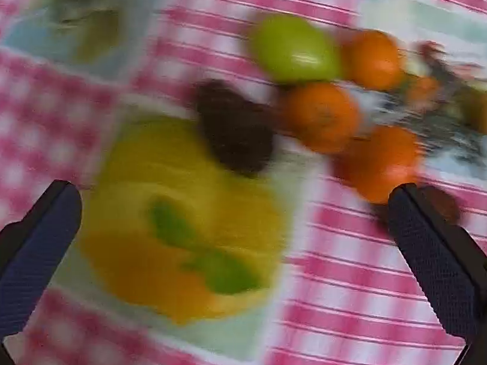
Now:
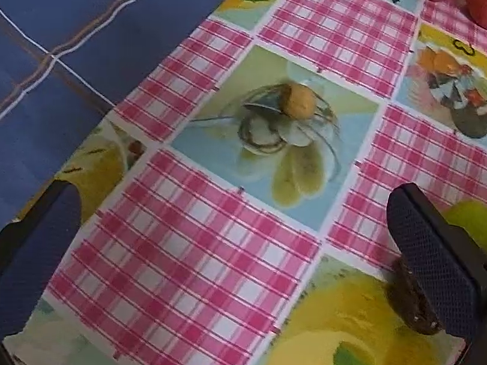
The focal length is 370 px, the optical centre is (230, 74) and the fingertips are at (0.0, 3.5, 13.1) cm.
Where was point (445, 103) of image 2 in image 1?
out of view
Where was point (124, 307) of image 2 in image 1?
out of view
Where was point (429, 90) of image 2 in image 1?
out of view
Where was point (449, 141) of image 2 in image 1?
out of view
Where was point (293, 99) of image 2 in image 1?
out of view
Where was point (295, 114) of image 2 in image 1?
out of view
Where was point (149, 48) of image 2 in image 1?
out of view
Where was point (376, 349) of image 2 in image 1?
[198, 201]
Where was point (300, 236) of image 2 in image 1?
[101, 88]
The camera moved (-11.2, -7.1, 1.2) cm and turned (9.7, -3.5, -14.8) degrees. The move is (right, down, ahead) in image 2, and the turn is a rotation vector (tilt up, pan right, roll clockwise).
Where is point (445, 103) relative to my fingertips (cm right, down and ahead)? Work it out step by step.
In image 1: out of view, so can't triangulate
Depth by eye ≈ 26.6 cm
Right of the camera ≈ 17.7 cm
Down from the camera ≈ 2.3 cm
Offset = (right, down, depth) - fingertips = (17.7, 2.3, 26.6) - (0.0, 3.5, 13.1) = (17.7, -1.2, 13.5) cm
Between the fingers? no
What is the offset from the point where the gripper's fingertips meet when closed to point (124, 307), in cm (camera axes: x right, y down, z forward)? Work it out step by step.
In image 1: out of view, so can't triangulate
Depth by eye ≈ 17.5 cm
Right of the camera ≈ -6.1 cm
Down from the camera ≈ 13.3 cm
Offset = (right, down, depth) - fingertips = (-6.1, 13.3, 17.5) - (0.0, 3.5, 13.1) = (-6.1, 9.8, 4.4) cm
Between the fingers? no
